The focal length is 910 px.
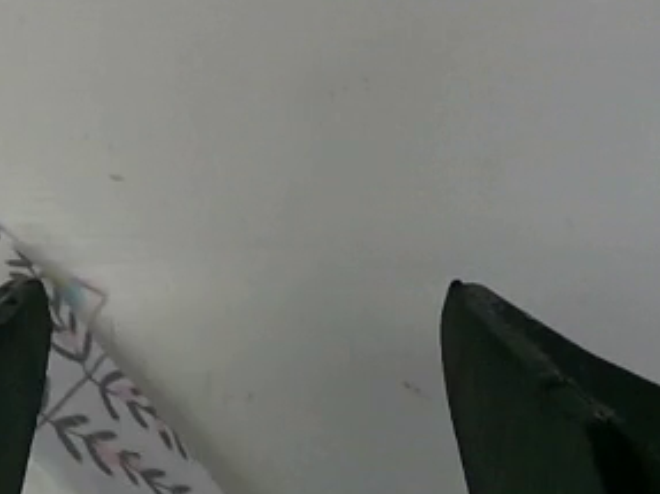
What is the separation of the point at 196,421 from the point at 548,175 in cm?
14.8

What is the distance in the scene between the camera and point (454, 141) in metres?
0.320

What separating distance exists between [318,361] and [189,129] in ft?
0.289

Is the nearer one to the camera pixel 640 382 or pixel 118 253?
pixel 640 382

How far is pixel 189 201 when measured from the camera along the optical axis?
0.299m

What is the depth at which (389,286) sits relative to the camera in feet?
1.017

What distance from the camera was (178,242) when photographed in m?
0.297

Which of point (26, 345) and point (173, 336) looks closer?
point (26, 345)

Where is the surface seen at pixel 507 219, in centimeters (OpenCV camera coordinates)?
(6.1, -1.0, 32.1)

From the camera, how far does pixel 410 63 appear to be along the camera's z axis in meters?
0.320

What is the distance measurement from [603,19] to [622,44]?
0.011 meters

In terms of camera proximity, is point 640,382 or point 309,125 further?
point 309,125

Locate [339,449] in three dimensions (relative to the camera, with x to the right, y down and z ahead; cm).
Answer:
(0.2, 6.5, 30.1)

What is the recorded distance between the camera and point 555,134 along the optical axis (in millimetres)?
328

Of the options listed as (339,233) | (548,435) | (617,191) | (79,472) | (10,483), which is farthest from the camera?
(617,191)

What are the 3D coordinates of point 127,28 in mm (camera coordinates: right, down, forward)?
(-69, -75, 301)

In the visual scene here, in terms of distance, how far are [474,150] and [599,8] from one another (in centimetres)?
7.4

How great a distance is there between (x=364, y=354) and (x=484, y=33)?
0.402 ft

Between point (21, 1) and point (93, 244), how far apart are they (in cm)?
8.8

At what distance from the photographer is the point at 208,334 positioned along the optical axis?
0.296m

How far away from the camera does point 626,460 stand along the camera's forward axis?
79 mm

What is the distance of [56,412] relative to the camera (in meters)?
0.283

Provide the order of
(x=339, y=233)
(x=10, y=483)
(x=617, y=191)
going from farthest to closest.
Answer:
(x=617, y=191)
(x=339, y=233)
(x=10, y=483)
